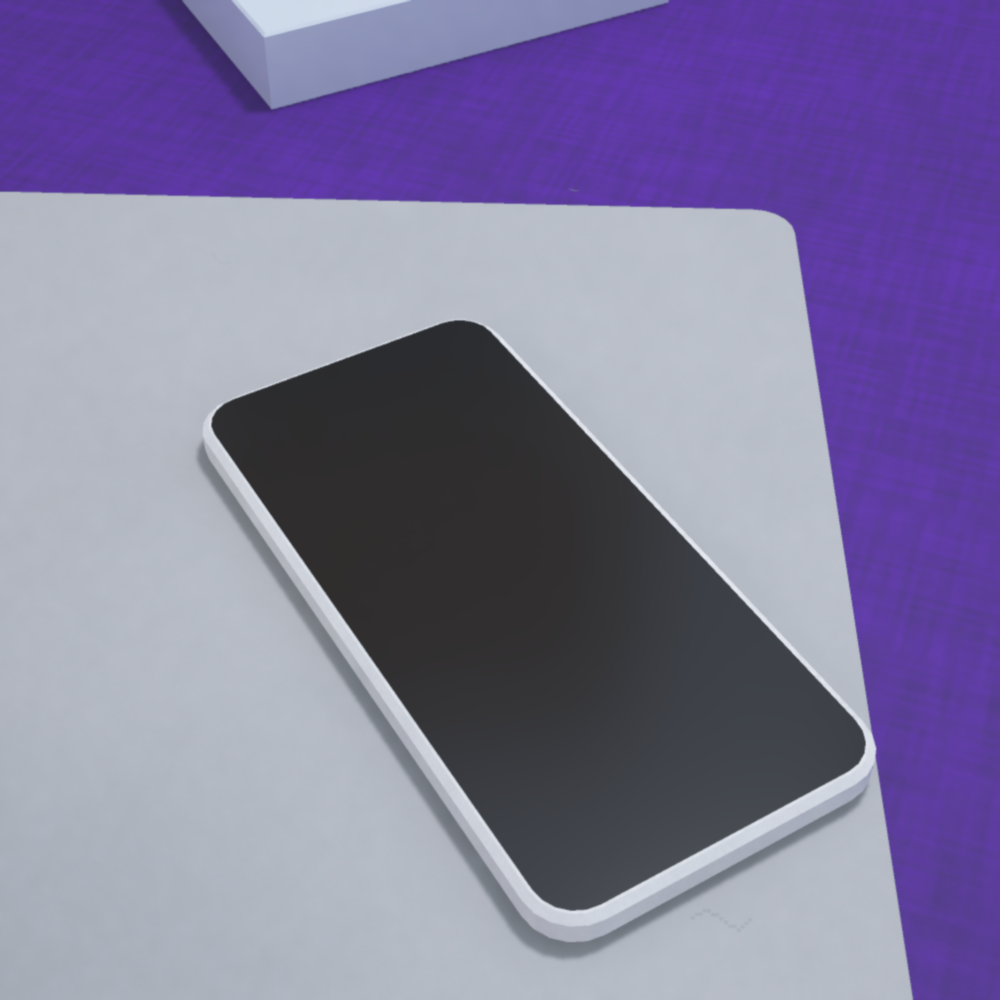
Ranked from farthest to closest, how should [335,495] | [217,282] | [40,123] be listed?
[40,123]
[217,282]
[335,495]

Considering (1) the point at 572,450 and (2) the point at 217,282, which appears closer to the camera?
(1) the point at 572,450

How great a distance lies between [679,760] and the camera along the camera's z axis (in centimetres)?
29.2

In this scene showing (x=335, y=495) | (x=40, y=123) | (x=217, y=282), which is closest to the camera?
(x=335, y=495)

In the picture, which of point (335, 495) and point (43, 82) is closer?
point (335, 495)

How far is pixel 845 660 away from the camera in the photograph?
320 millimetres

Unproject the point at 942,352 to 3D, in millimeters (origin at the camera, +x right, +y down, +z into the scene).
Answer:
(105, -35, 388)

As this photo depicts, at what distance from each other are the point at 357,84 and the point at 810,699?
0.25 m

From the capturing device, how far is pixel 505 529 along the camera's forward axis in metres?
0.33

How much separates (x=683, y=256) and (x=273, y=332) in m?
0.11

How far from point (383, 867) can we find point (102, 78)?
28.4 centimetres

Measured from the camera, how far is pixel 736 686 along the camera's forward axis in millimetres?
305

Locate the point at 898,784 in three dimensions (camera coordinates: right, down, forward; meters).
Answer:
(0.073, 0.052, 0.299)

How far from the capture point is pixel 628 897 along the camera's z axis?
273 mm

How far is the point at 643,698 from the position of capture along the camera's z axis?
0.30m

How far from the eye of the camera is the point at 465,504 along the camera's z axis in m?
0.34

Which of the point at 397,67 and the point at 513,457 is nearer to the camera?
the point at 513,457

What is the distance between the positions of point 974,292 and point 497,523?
0.15 meters

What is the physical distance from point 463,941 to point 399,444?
0.382 feet

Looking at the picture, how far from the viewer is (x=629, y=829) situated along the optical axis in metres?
0.28

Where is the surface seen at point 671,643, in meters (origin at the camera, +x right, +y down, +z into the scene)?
(0.033, 0.028, 0.312)

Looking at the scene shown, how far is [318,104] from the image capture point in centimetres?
46.7
